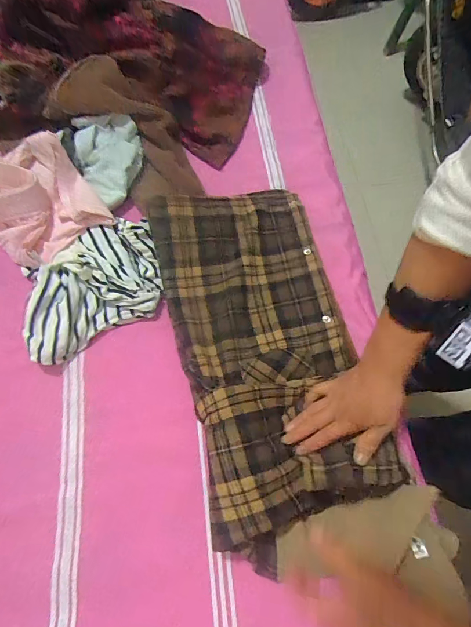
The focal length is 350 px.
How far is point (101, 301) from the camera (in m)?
0.519
